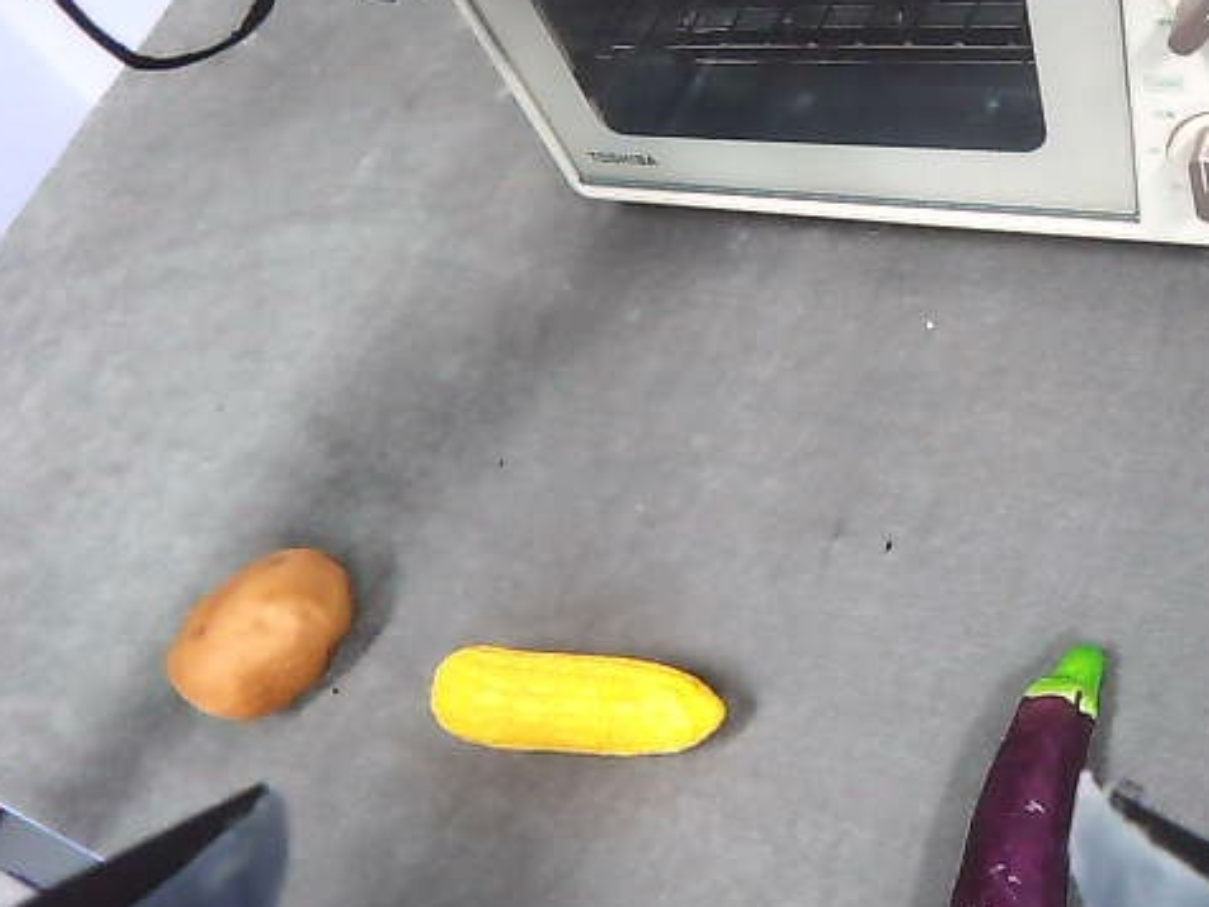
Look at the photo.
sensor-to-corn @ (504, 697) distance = 47.3 cm.
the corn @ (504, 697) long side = 12.6 cm.
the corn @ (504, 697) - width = 3.8 cm.
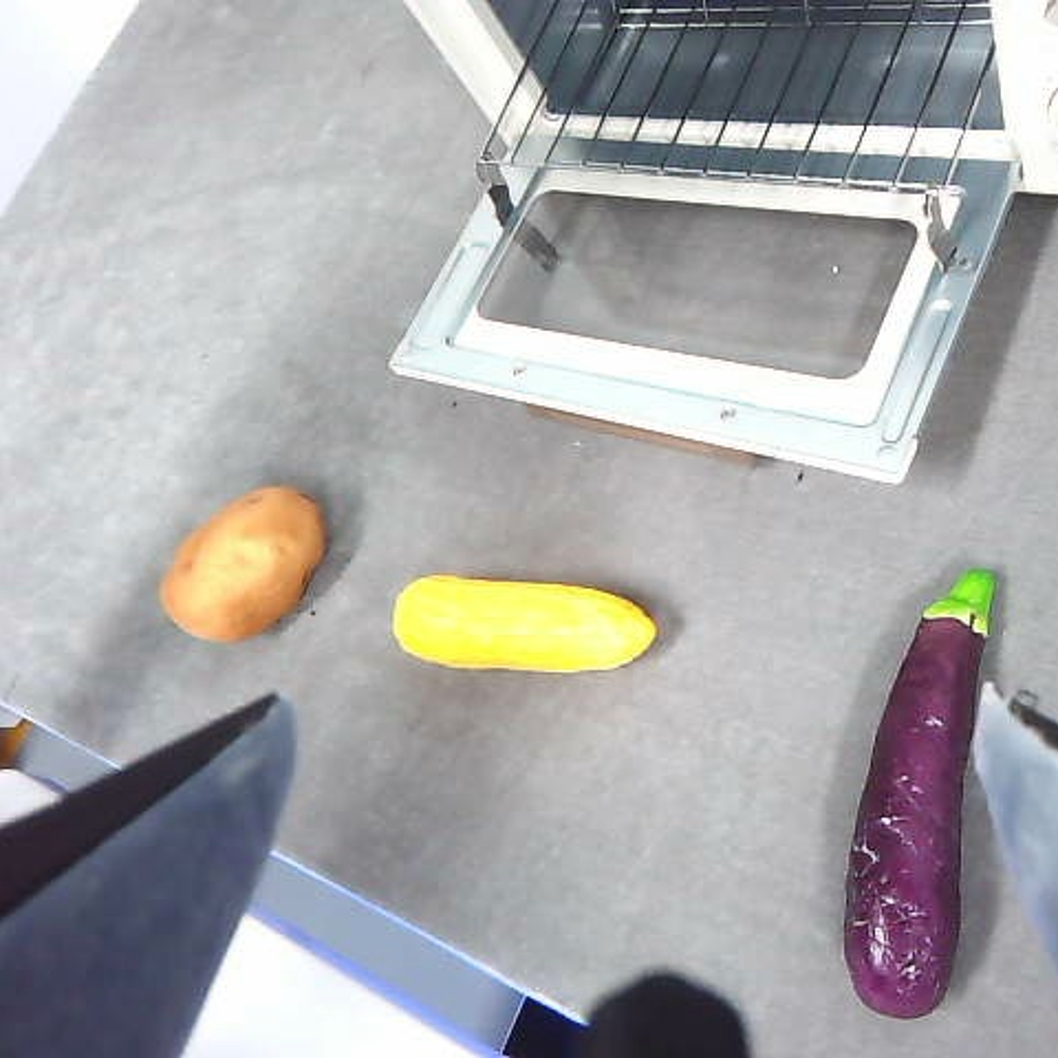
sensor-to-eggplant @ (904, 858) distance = 35.1 cm.
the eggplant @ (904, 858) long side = 15.0 cm.
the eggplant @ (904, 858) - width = 3.4 cm.
